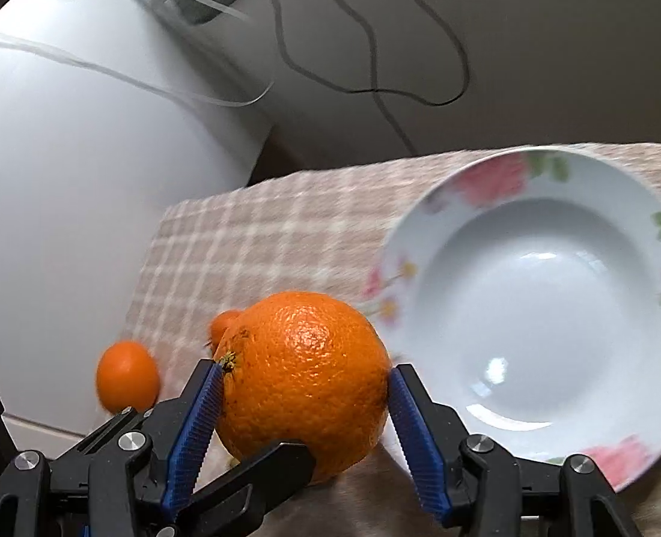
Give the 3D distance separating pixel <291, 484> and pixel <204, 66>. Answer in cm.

64.9 centimeters or so.

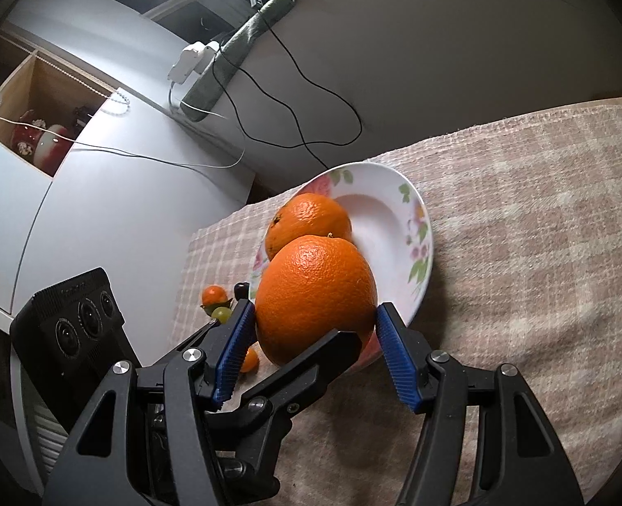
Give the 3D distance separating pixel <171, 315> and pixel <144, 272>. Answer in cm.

11.9 centimeters or so.

